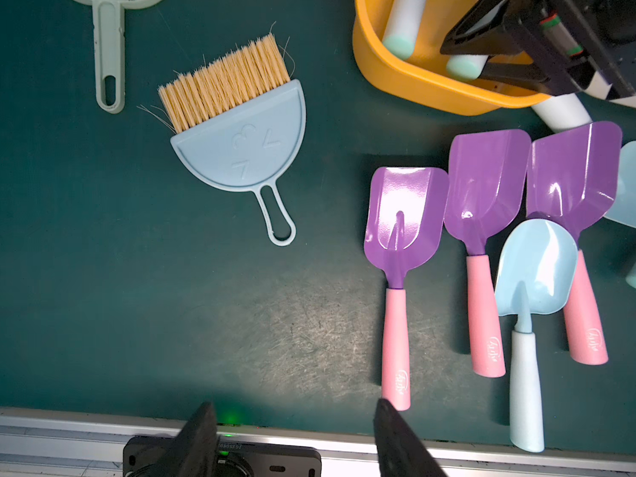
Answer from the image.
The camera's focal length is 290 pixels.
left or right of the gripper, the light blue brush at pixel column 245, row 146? left
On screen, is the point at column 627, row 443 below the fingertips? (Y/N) Y
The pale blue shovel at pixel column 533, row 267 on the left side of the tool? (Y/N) N
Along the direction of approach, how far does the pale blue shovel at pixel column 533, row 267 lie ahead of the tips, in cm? 16.0 cm
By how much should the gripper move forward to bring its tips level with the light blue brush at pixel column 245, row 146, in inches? 7.7 in
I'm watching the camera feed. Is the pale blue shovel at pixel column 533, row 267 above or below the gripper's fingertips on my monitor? above
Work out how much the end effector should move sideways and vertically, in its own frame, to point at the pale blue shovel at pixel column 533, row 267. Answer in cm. right: 21.9 cm, down: 5.4 cm
